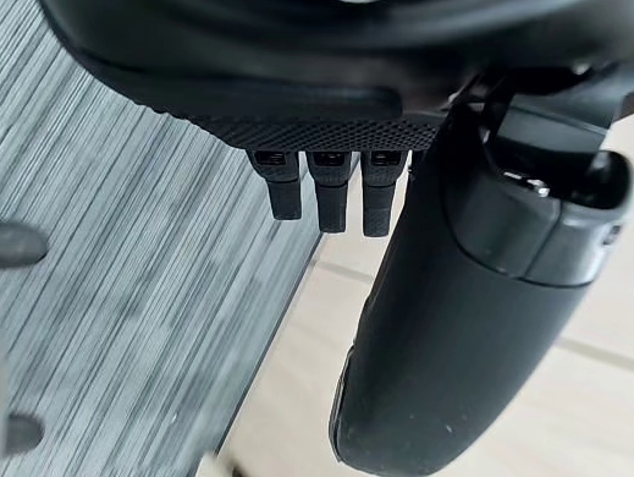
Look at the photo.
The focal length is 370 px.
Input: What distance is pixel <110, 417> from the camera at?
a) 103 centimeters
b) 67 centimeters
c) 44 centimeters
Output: b) 67 centimeters
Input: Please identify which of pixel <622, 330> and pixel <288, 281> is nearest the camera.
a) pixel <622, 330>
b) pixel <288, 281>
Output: a) pixel <622, 330>
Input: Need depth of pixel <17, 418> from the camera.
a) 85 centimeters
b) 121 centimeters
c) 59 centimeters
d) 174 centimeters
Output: c) 59 centimeters
